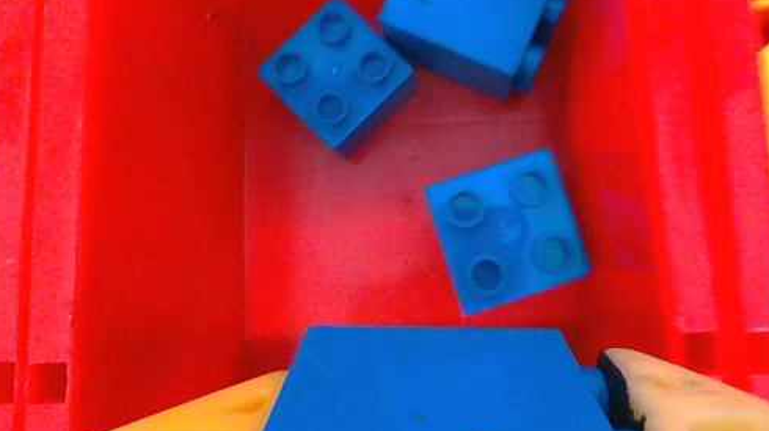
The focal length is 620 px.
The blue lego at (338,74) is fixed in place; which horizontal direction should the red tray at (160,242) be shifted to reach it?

right

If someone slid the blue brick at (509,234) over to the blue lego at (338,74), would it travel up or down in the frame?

up

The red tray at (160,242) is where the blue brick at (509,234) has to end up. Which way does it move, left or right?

left

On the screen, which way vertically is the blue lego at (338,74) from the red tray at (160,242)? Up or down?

up

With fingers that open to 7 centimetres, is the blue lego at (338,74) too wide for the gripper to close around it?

nope

